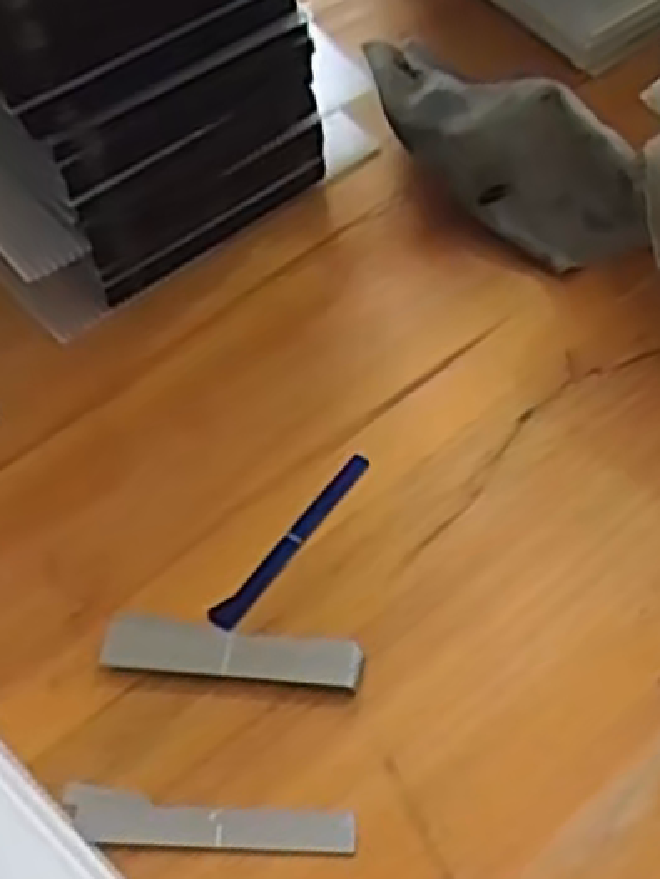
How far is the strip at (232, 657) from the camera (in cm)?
37.7
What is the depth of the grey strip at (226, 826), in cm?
34.9
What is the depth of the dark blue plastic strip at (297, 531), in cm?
41.2
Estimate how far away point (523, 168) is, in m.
0.445
